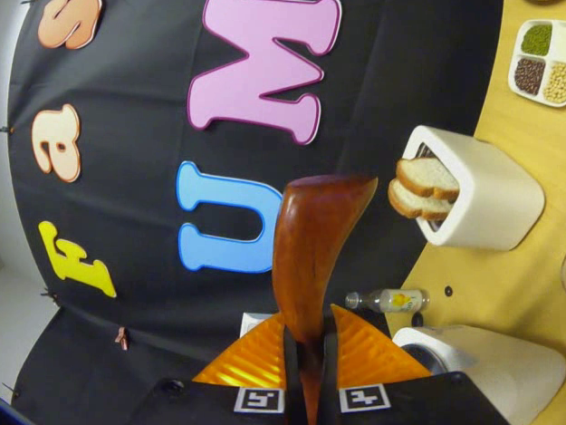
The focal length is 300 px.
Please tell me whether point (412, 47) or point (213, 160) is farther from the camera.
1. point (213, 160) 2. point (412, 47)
1.
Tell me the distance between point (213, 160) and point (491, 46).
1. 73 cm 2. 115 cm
1.
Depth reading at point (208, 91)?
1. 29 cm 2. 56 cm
2.
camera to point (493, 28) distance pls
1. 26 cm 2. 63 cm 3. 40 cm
3.
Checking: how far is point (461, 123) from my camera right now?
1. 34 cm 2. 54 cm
2.
